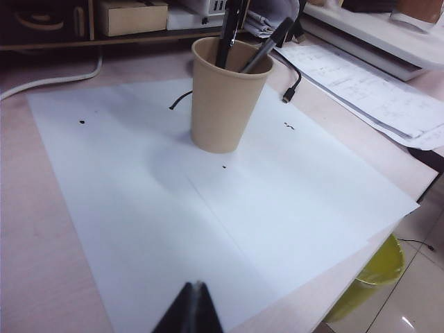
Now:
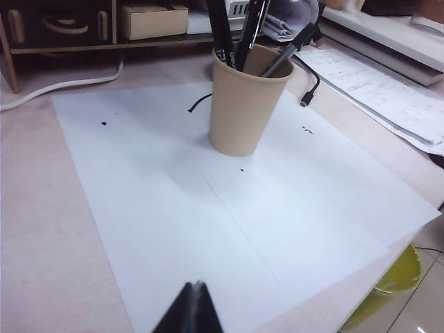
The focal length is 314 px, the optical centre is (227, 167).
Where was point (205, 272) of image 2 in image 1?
[187, 270]
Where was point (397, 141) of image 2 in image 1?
[376, 136]
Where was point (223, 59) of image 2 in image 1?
[203, 55]
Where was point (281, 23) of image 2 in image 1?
[262, 20]
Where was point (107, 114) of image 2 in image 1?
[86, 113]
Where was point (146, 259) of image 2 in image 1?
[126, 258]
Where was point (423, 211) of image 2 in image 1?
[402, 204]
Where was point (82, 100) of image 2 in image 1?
[59, 98]
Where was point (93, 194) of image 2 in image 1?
[71, 194]
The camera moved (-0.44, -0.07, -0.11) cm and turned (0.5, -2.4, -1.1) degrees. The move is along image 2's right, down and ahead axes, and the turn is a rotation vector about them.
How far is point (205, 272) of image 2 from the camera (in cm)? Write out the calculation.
Match in image 1: (187, 270)
Lens distortion: small
Corrected for the turn = (187, 270) rotated by (-0.5, 2.4, 1.1) degrees = (198, 272)
Shift in x = 198 − 205 = -7 px, too small to triangulate
Depth ≈ 21.8 cm
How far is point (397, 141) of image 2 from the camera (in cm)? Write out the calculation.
Match in image 1: (376, 136)
Lens distortion: small
Corrected for the turn = (376, 136) rotated by (-0.5, 2.4, 1.1) degrees = (393, 141)
Shift in x = 393 − 397 = -4 px, too small to triangulate
Depth ≈ 41.8 cm
